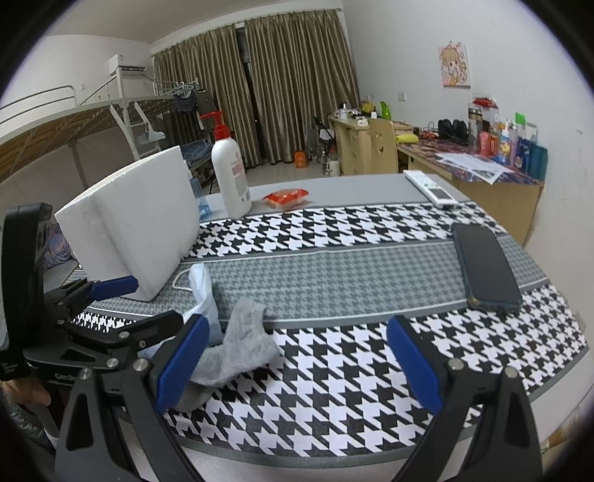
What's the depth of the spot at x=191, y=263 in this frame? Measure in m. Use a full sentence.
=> The z-distance from the camera to the spot at x=191, y=263 is 0.308 meters.
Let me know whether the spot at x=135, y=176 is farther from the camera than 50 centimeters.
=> Nope.
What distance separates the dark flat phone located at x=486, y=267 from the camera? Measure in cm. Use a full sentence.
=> Looking through the camera, the dark flat phone located at x=486, y=267 is about 19.7 centimeters away.
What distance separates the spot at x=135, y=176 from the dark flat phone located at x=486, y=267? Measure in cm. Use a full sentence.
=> distance from the spot at x=135, y=176 to the dark flat phone located at x=486, y=267 is roughly 42.8 centimeters
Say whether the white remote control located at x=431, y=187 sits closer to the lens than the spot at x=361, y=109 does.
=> Yep.
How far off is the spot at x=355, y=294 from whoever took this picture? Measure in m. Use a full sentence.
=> The spot at x=355, y=294 appears at a camera distance of 0.223 meters.
